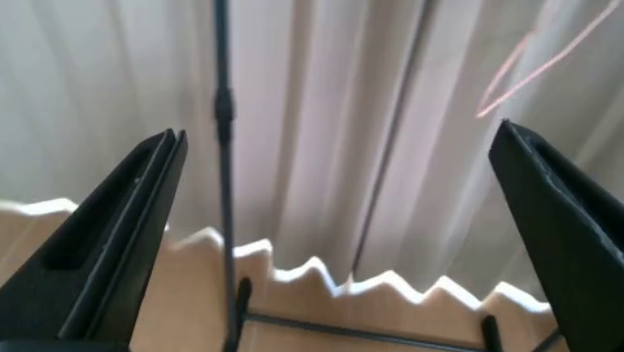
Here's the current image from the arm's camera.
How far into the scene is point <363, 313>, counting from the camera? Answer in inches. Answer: 52.4 inches
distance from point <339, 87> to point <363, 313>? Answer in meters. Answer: 0.752 meters
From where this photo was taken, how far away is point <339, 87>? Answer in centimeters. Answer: 90.9 centimeters
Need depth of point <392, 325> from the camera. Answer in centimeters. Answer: 131.2 centimeters
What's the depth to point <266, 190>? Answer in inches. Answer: 45.6 inches
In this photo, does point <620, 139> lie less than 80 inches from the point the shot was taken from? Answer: yes
